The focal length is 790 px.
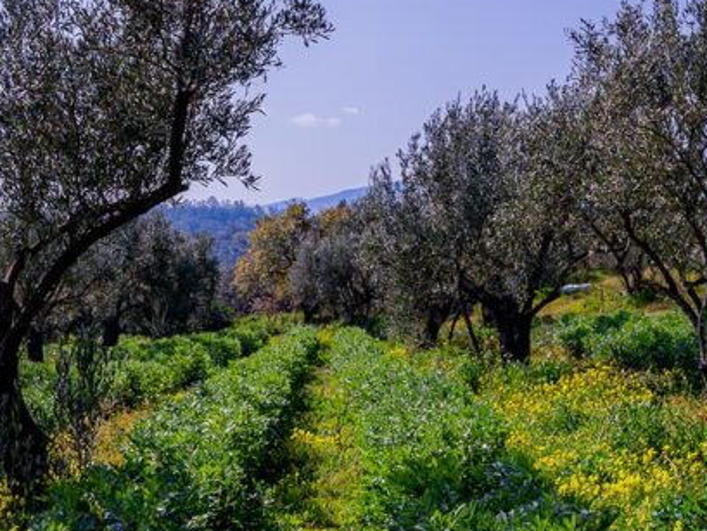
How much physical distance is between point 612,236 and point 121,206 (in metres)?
12.2

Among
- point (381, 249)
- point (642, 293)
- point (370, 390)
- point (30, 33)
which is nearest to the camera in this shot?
point (30, 33)

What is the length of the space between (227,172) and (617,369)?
45.4 ft

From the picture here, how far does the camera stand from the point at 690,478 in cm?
997

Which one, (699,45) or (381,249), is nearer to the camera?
(699,45)

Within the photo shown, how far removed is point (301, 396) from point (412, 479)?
12.7 meters

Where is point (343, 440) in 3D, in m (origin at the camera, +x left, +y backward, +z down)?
(0.25, -16.26, 3.65)

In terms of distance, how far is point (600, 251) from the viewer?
22.5 meters

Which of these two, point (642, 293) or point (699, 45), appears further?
point (642, 293)

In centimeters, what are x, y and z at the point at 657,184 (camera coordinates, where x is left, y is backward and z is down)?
(-546, -1483, -142)

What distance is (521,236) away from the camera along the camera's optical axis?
79.2 feet

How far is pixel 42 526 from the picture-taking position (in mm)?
7753

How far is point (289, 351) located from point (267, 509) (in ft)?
55.4

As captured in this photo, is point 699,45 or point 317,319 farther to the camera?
point 317,319

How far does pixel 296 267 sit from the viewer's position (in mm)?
62520

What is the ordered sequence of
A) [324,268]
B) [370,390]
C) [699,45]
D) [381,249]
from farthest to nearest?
[324,268], [381,249], [370,390], [699,45]

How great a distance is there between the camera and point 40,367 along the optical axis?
989 inches

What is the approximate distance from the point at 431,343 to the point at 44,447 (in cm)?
2371

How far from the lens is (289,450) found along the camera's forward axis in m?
15.3

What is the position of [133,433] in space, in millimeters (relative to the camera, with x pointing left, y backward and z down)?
(3607, -12624, 2757)

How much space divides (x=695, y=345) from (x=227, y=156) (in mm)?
16725

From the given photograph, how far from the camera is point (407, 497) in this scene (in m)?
9.09

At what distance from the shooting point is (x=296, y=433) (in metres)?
16.7
